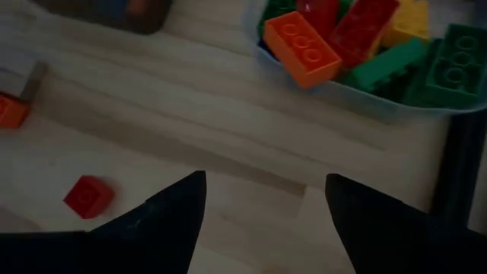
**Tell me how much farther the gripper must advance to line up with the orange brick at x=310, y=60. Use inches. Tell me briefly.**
4.0 in from the fingertips.

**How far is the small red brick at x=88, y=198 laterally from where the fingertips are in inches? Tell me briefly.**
Looks like 6.6 in to the left.

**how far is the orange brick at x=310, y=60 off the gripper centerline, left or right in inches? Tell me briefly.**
1.5 in to the right.

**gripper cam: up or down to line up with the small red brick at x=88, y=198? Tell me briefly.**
The gripper should go down.

